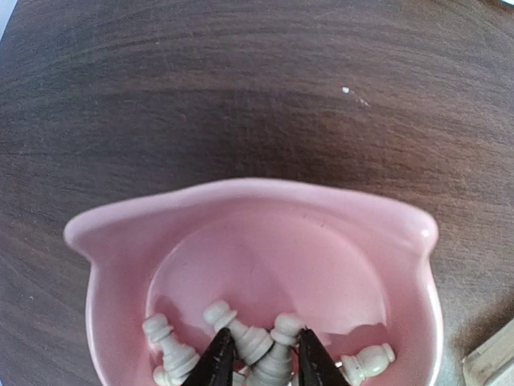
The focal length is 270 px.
1. wrist cam: the pink cat-eared bowl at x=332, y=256 above or below the jaws' center line, how far
[mm] No need to be exact. Format: JSON Positive means down.
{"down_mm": -27}
2. How far forward is the pink cat-eared bowl, measured from the fingertips along where the gripper points (mm)? No need to be exact. Format: JSON
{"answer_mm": 18}
3. how much to nudge the hand left or right for the pink cat-eared bowl
[mm] No need to be exact. Format: JSON Count left as positive.
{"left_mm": -24}
